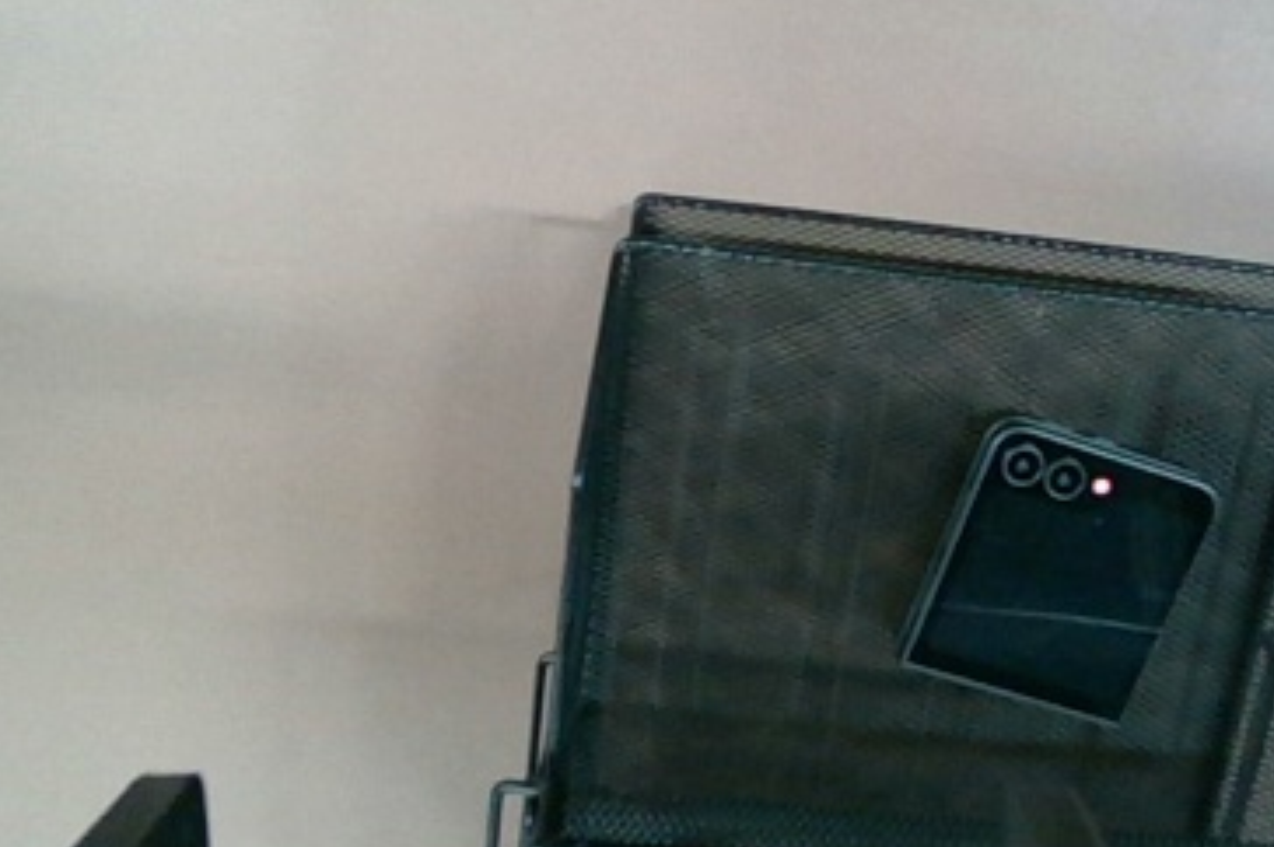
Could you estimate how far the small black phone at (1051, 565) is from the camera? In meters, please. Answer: 0.407
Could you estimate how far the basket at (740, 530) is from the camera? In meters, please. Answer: 0.479
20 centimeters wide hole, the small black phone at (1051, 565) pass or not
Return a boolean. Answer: true
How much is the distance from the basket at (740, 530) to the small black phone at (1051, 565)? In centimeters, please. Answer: 11.7
